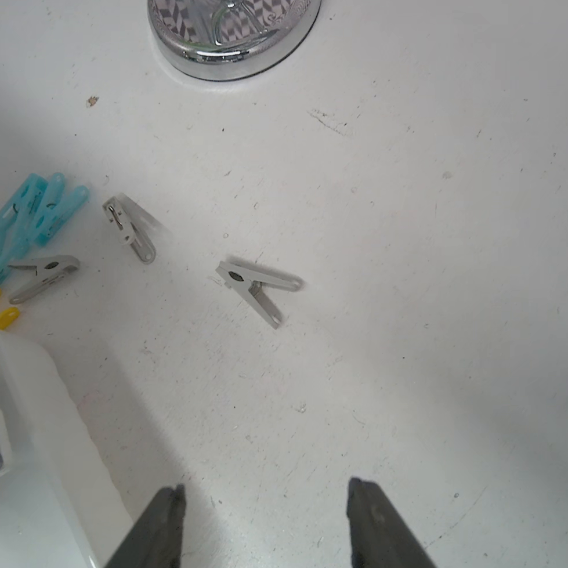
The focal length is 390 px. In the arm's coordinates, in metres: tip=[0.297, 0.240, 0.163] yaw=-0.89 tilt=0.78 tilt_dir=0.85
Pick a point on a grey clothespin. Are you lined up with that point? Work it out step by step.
Grey clothespin: pixel (245, 279)
Spot straight below the gripper: (279, 440)
Gap right in the image ~ -0.018 m
Gap up in the image ~ 0.093 m
Image right, in the arm's axes = (cos(yaw), sin(yaw)) = (cos(-0.89), sin(-0.89)) = (0.629, -0.777)
Image up, in the arm's axes = (-sin(yaw), cos(yaw)) = (0.777, 0.629)
Move = gap right * image right + gap up * image up = -0.018 * (0.629, -0.777) + 0.093 * (0.777, 0.629) = (0.061, 0.072) m
Target = tip + move = (0.297, 0.240) + (0.061, 0.072) = (0.358, 0.312) m
Length of the move = sqrt(0.061**2 + 0.072**2) = 0.094 m
Lined up (within 0.02 m)? 0.094 >= 0.02, so no
